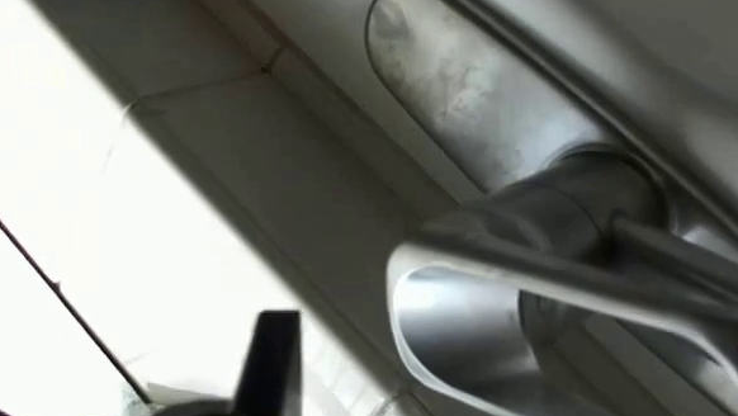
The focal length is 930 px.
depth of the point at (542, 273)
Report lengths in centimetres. 22.1 cm.
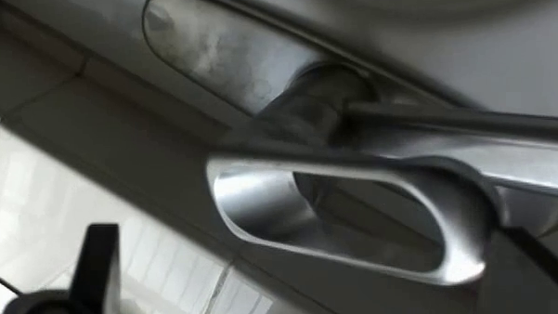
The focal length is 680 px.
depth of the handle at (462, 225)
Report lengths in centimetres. 21.8 cm.
